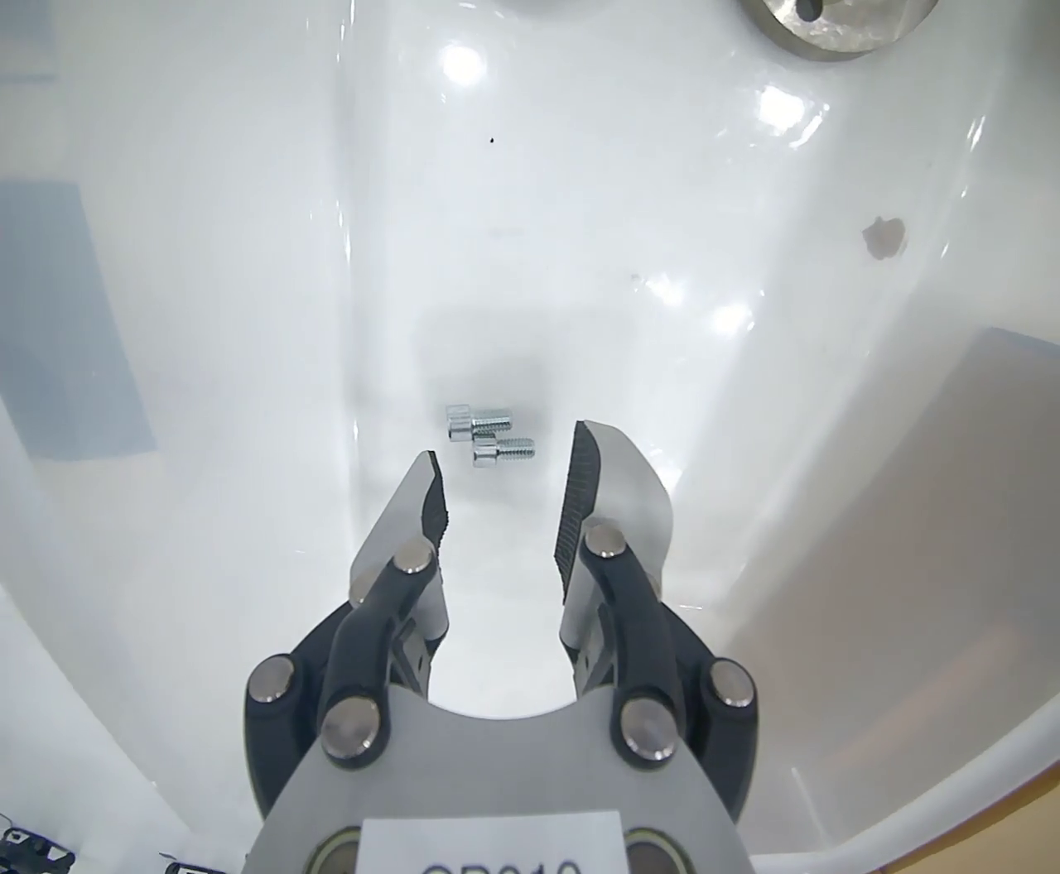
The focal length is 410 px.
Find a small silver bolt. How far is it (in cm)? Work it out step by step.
Position in the image: (465, 423)
Edges: (447, 423), (512, 423)
Size in the image = 512 - 447 = 65 px
Real size ≈ 2.4 cm
Distance = focal length × real size / size in the image = 410 × 2.4 / 65 = 15.1 cm
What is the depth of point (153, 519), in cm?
17.0
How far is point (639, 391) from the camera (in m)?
0.150
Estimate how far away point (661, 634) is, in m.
0.070
